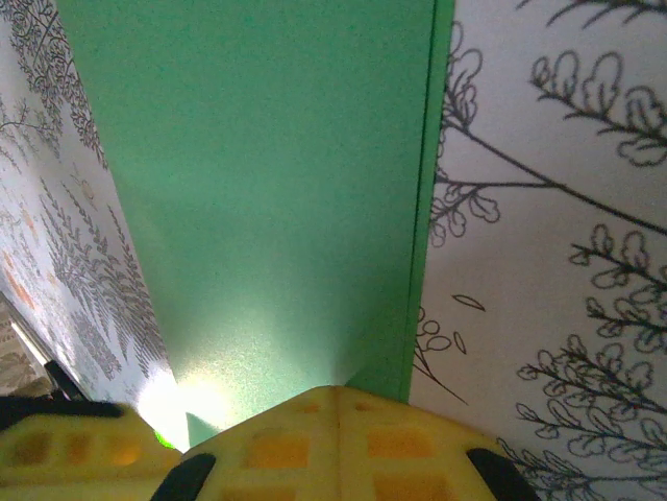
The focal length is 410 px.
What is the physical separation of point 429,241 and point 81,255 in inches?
7.38

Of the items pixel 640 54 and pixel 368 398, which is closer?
pixel 640 54

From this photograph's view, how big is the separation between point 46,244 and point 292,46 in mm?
237

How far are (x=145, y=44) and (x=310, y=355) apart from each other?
77 mm

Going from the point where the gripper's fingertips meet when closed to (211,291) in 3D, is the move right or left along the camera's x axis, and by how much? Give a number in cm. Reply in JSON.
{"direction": "left", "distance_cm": 3.6}

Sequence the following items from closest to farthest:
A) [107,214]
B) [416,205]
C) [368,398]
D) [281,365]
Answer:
[416,205] < [368,398] < [281,365] < [107,214]

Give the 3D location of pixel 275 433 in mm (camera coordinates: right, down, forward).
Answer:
(-10, 32, 70)

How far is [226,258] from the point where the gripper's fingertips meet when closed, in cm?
4.4

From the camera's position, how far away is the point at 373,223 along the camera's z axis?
6.5 centimetres

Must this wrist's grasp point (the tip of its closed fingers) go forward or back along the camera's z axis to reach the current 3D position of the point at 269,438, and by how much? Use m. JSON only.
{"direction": "back", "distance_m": 0.023}

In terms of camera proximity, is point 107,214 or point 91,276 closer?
point 107,214

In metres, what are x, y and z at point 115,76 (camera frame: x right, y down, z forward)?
(-0.055, -0.043, 0.101)

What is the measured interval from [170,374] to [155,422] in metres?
0.081

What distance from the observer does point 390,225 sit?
0.063m

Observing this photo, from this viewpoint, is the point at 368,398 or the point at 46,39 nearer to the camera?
the point at 368,398

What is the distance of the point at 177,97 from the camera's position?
86mm

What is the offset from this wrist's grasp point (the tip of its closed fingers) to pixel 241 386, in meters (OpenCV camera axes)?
(-0.031, 0.007, 0.033)

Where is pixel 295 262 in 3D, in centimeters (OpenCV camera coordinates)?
(-0.8, 0.2, 8.2)

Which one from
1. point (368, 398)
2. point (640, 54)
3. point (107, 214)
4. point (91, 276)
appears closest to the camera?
point (640, 54)

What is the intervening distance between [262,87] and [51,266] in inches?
9.67

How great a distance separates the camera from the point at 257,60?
0.220ft

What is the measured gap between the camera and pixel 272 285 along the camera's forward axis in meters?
0.091

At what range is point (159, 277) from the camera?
13.5cm

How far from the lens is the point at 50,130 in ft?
0.492

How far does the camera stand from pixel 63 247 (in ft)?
0.688

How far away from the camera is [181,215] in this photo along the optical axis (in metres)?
0.106

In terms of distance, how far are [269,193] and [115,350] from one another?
193 millimetres
